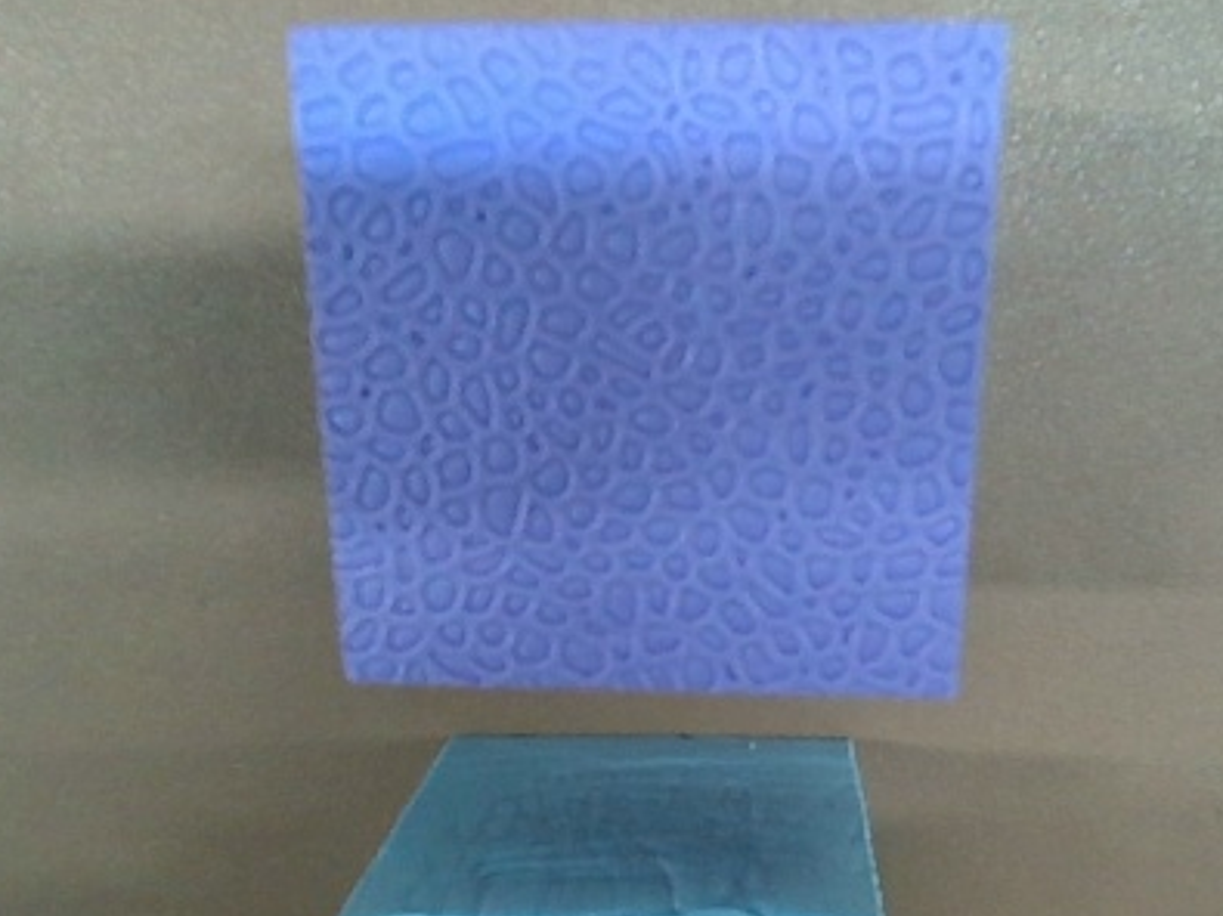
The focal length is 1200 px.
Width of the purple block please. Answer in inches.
3.3 inches.
